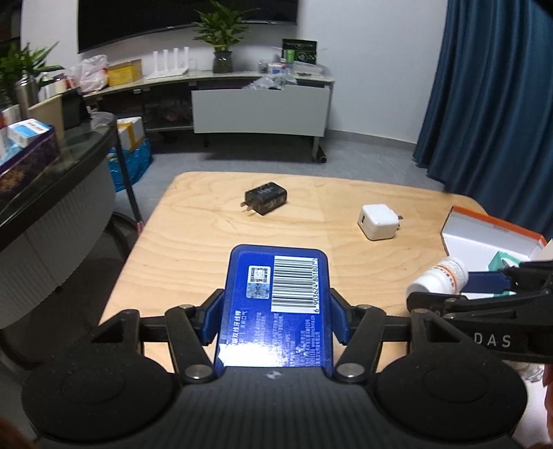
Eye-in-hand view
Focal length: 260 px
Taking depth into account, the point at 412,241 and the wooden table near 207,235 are 25.8 centimeters apart.
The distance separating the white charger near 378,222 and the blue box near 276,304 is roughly 20.7 centimeters.
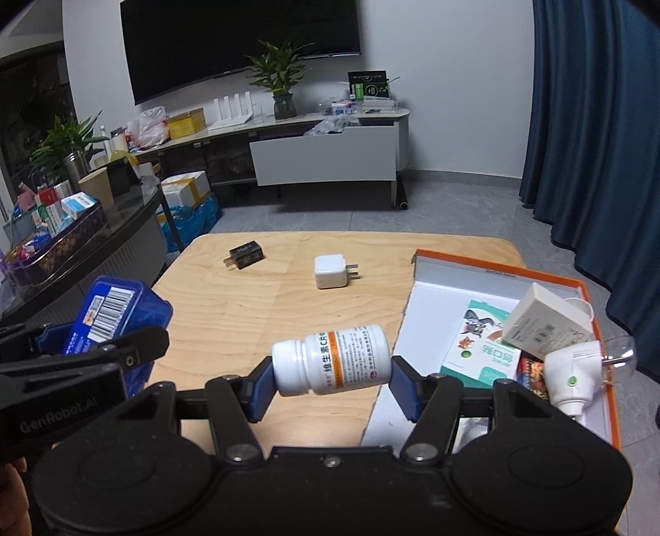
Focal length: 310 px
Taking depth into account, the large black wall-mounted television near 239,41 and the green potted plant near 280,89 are 41.3 centimeters apart.
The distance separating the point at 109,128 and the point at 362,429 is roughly 243.1 centimeters.
